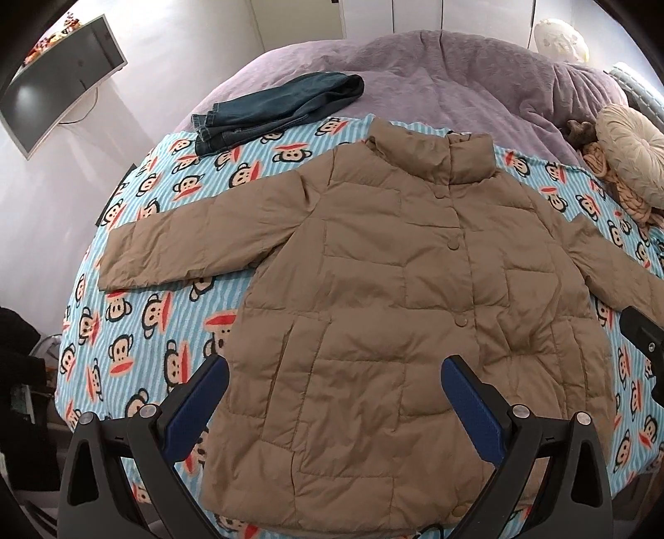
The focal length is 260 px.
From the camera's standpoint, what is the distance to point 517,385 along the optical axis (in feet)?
0.760

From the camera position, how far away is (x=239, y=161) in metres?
0.463

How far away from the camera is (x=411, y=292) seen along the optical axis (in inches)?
11.29

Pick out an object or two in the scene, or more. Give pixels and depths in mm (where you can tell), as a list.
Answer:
- purple blanket [436, 71]
- round beige cushion [635, 149]
- monitor [62, 79]
- blue striped monkey-print sheet [137, 332]: 329 mm
- tan quilted puffer jacket [382, 282]: 294 mm

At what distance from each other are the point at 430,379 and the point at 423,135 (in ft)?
1.310

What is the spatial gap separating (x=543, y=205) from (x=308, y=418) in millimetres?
495

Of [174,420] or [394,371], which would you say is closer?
[174,420]

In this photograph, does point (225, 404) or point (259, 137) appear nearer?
point (225, 404)

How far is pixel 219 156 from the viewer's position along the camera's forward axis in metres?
0.486

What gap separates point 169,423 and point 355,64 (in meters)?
0.960

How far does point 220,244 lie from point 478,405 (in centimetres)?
35.9

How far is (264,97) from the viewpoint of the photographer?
1.775 ft

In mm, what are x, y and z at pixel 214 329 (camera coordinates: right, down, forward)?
(-161, 64, 318)

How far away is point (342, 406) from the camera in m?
0.239

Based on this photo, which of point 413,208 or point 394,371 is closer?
point 394,371

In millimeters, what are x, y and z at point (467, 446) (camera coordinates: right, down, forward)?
(139, 169, 197)

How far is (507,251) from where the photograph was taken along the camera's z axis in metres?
0.298

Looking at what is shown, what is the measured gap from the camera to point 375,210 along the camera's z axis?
0.338 m
